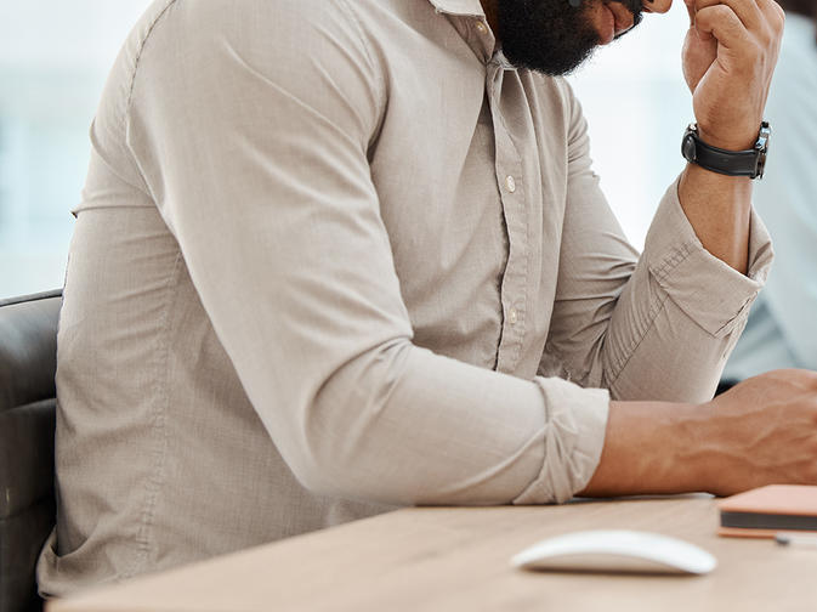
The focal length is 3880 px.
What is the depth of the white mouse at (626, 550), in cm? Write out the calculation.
Edges: (513, 557), (717, 560)
True size ≈ 11.8 cm
Size in the image = sqrt((717 - 513)^2 + (560 - 557)^2) = 204 px
Distance = focal length * true size / size in the image = 3880 * 11.8 / 204 = 224.4 cm
